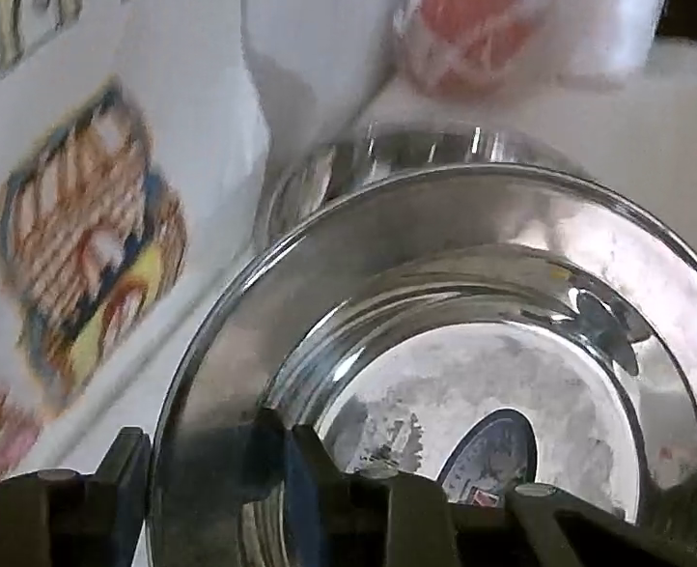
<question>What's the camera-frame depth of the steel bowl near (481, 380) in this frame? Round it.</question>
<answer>It's roughly 17 centimeters from the lens.</answer>
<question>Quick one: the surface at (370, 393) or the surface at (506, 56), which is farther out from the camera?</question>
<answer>The surface at (506, 56) is deeper.</answer>
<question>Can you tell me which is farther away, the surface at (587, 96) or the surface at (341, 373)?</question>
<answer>The farther one is the surface at (587, 96).</answer>
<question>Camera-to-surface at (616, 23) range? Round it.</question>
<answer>That's 41 centimeters.</answer>
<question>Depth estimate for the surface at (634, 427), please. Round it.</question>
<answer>Its depth is about 17 centimeters.</answer>
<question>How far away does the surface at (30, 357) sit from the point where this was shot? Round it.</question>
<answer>Roughly 21 centimeters from the viewpoint.</answer>
